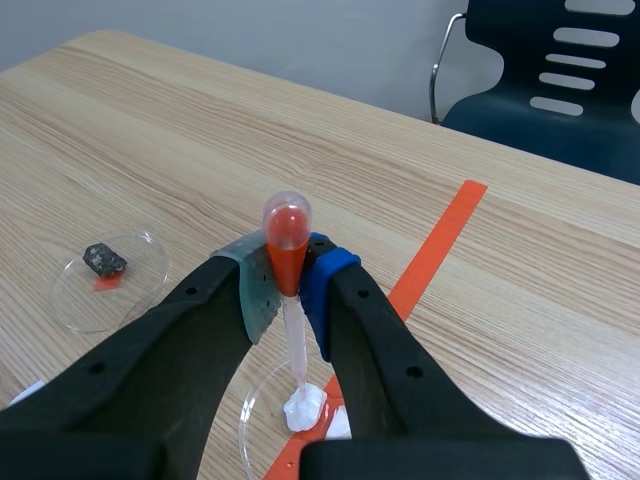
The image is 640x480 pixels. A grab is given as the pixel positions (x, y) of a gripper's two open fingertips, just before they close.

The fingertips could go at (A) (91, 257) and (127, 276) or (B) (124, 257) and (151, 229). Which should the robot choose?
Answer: A

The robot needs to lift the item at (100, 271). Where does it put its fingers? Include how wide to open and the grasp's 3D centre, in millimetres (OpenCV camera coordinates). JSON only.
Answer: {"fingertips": [[87, 286], [128, 248]], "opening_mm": 42, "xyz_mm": [-174, 23, 311]}

